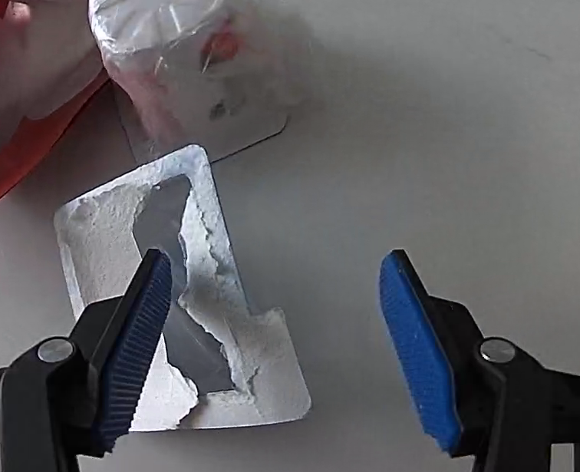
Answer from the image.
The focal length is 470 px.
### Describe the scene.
A gripper with two blue ridged pads on black fingers is over a plain grey surface. A white card-like piece with a torn, peeling face lies near the left finger. Behind it at the upper left are a shiny, clear plastic-covered item and part of something red.

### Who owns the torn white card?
The photo can't show who owns it.

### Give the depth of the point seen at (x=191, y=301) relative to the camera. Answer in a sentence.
From the viewpoint of this photo, the point seen at (x=191, y=301) is 12.6 cm away.

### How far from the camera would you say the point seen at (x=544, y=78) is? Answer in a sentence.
Seen from the camera, the point seen at (x=544, y=78) lies at a depth of 18.8 cm.

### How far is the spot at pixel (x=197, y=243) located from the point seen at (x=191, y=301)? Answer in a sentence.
The direct distance between the spot at pixel (x=197, y=243) and the point seen at (x=191, y=301) works out to 1.6 cm.

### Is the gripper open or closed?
The gripper is open, with a wide gap between its fingers.

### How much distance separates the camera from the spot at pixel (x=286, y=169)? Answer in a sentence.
The range from the camera to the spot at pixel (x=286, y=169) is 17.8 cm.

